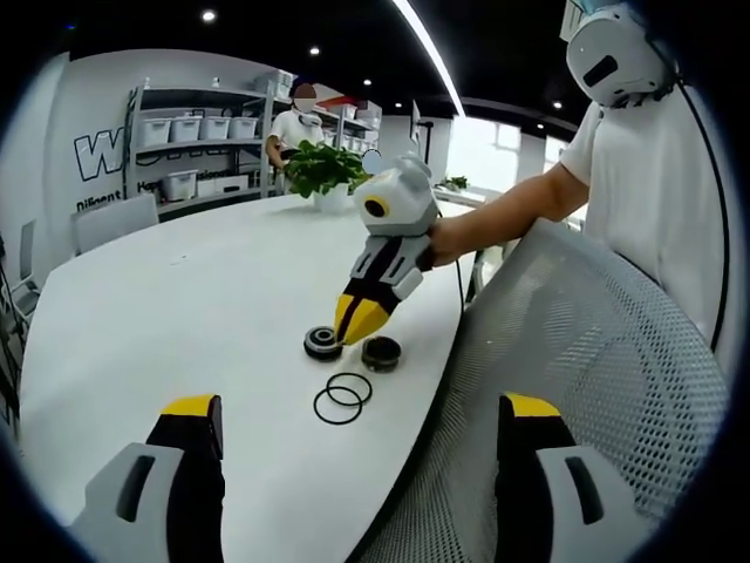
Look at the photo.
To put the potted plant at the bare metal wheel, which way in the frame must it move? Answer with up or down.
Down
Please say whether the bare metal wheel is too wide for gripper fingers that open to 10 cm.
No
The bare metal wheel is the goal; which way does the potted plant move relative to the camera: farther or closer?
Closer
